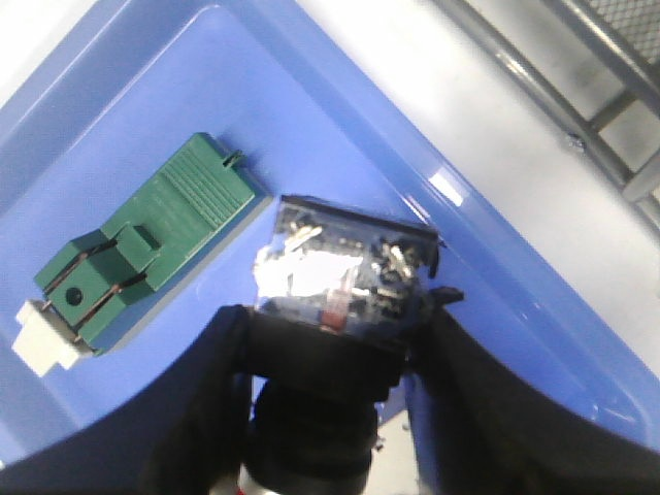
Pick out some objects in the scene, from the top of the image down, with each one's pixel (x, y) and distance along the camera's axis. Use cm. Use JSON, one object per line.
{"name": "gray metal rack", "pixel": [624, 34], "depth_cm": 22.3}
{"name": "blue plastic bin", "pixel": [134, 79], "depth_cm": 27.8}
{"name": "green plastic part", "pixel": [197, 194], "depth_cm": 24.3}
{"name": "white plastic part", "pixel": [44, 340], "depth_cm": 24.5}

